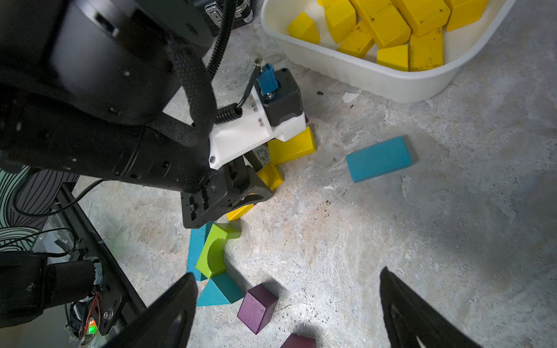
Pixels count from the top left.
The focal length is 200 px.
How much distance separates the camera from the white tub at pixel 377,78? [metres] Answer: 0.189
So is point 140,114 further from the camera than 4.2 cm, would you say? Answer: yes
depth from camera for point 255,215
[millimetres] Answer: 270
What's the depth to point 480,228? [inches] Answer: 7.0
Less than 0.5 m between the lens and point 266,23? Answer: yes
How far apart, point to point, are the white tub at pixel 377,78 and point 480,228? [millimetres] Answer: 159
